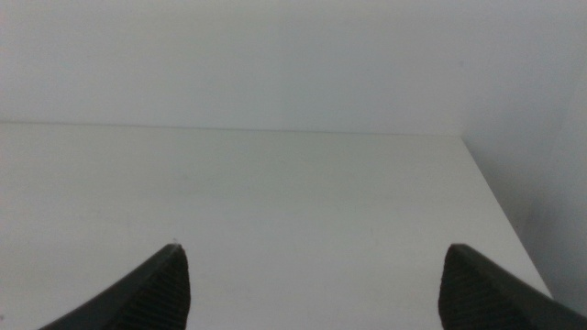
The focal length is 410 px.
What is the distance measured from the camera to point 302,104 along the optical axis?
61.1 centimetres

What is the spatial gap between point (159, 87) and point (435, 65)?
0.395 m

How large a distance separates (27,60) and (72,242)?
335mm

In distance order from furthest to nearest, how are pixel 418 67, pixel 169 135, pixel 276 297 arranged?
pixel 169 135
pixel 418 67
pixel 276 297

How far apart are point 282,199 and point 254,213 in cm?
4.2

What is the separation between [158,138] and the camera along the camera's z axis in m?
0.627

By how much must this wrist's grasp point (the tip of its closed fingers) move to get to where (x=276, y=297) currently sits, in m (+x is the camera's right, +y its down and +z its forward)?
(-0.017, 0.082, 0.246)

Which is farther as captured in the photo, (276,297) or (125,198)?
(125,198)

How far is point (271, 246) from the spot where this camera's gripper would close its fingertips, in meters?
0.309

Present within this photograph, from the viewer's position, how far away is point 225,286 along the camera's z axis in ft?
1.230

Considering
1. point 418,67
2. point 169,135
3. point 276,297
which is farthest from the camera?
point 169,135

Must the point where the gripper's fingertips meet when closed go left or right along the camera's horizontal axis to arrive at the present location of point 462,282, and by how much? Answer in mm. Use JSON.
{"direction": "right", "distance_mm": 37}

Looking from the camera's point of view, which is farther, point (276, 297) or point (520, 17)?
point (520, 17)

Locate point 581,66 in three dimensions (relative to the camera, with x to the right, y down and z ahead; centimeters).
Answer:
(39.5, -13.6, 55.5)

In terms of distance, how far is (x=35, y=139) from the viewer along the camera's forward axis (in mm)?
622

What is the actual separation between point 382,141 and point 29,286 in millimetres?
475

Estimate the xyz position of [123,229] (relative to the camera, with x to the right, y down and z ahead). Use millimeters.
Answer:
(-175, 66, 444)

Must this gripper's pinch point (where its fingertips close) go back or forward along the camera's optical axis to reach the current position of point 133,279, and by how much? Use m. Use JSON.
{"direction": "back", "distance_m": 0.024}

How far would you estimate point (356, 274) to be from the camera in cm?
38.9

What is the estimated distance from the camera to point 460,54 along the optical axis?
55.9 centimetres

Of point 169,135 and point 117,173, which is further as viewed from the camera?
point 169,135

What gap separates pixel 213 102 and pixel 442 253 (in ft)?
1.254

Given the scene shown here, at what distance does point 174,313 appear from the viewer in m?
0.107

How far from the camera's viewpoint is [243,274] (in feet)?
1.272

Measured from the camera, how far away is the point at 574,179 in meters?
0.575

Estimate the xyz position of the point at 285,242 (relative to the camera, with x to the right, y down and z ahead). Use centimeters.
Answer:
(-0.2, 7.7, 42.7)

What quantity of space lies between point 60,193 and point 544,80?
2.122 ft
